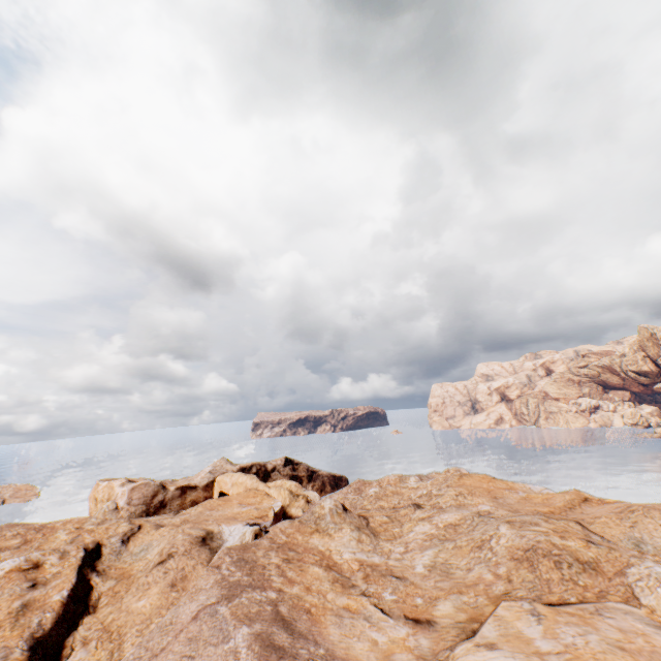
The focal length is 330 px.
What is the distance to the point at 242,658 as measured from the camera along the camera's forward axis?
14469 millimetres

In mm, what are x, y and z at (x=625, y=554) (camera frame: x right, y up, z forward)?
(17286, -13108, 19375)

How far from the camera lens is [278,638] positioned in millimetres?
15422

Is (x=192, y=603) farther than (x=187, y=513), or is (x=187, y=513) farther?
(x=187, y=513)

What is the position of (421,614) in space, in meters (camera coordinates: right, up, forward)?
(4.98, -15.44, 18.00)

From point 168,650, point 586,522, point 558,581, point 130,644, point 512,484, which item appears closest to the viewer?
point 168,650

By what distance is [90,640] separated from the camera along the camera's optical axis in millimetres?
20641

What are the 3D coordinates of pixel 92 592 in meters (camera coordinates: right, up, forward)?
(-18.05, -19.85, 25.06)

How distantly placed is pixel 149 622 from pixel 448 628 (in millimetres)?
18343

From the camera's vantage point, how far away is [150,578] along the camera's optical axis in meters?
25.3

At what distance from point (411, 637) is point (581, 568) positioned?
1063 centimetres

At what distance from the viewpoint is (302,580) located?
21234 mm

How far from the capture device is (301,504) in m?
52.8

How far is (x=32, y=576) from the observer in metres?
25.5

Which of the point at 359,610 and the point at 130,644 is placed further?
the point at 130,644

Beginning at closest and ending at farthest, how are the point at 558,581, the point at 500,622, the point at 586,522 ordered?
the point at 500,622, the point at 558,581, the point at 586,522

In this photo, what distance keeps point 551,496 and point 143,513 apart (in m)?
56.5

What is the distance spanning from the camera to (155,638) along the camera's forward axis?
1819 cm

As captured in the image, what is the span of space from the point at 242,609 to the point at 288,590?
11.2 feet

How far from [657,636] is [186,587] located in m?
26.2

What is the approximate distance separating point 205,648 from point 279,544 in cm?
1117

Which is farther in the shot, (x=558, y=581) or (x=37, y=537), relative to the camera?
(x=37, y=537)

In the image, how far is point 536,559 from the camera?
19.9 metres
